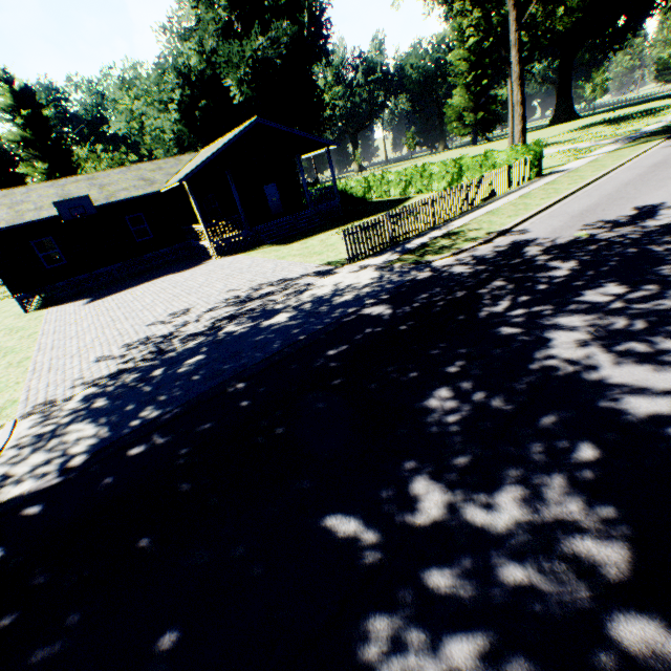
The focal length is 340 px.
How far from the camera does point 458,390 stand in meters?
5.00

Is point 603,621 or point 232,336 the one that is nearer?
point 603,621

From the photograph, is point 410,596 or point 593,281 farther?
point 593,281

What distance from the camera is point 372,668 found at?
252 centimetres

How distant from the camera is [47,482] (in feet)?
17.5

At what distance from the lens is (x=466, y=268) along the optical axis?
9.27 metres

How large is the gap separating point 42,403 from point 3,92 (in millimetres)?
58743

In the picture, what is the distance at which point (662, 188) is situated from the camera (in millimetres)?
11727

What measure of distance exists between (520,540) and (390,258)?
967 cm

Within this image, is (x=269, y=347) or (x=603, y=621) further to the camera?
(x=269, y=347)

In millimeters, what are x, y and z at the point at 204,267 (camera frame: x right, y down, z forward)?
(-7344, -3804, 18875)

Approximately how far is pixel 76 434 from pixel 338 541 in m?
5.76

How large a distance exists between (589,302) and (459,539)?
5395mm

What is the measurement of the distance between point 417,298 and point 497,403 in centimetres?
410

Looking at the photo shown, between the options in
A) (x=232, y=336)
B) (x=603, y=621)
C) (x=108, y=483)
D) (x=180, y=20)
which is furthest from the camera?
(x=180, y=20)

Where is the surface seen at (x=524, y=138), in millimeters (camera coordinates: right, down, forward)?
(11546, -11993, 20469)

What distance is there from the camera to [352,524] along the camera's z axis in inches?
140

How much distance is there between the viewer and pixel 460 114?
6606 centimetres

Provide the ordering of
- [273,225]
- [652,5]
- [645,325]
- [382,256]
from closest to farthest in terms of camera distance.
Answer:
[645,325], [382,256], [273,225], [652,5]

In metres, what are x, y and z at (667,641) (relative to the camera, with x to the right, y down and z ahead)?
(2.27, 2.09, 2.30)

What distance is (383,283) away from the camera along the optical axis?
31.9 ft

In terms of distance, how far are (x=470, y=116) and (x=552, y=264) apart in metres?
70.8

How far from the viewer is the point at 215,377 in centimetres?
705
